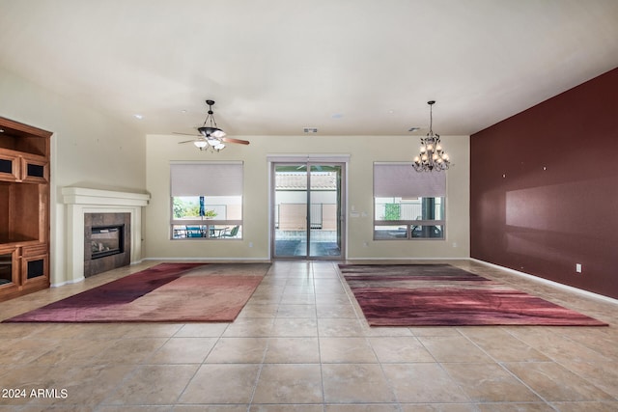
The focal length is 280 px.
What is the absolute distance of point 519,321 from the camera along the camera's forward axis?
120 inches

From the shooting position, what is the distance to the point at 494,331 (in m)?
2.84

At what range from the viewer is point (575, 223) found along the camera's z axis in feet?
13.9

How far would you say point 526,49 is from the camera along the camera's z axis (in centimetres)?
322

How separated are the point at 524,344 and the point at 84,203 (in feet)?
21.0

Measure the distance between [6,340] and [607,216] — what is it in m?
7.12

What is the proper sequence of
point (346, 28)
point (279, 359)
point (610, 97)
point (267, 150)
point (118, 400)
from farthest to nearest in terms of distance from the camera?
point (267, 150)
point (610, 97)
point (346, 28)
point (279, 359)
point (118, 400)

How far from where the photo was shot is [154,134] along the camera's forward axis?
6.95 meters

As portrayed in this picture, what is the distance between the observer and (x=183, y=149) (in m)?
7.01

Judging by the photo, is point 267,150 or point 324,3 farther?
point 267,150

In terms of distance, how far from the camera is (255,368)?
219 centimetres

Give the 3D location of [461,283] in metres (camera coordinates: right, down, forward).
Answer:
(2.56, 1.30, 4.70)

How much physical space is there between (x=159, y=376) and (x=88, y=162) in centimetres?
472

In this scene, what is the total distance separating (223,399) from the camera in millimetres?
1822

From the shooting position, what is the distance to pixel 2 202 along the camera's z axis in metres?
4.22

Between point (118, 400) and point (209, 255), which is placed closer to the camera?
point (118, 400)

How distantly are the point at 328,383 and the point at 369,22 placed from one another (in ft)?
10.6

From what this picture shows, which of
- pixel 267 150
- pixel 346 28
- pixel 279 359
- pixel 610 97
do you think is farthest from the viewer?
pixel 267 150

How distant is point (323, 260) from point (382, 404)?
199 inches

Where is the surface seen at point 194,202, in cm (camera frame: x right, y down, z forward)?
(-289, -10, 705)

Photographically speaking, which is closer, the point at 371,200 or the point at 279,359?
the point at 279,359

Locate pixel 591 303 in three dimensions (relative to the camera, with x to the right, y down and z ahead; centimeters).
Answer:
(371, 128, 367)

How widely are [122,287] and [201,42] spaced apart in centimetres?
384
